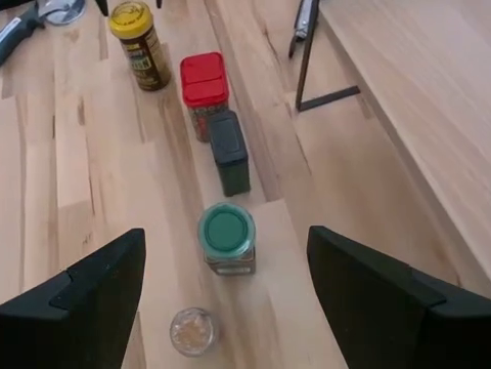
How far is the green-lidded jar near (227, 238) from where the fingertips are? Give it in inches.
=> 5.9 inches
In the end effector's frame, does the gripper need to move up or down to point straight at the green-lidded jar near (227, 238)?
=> down
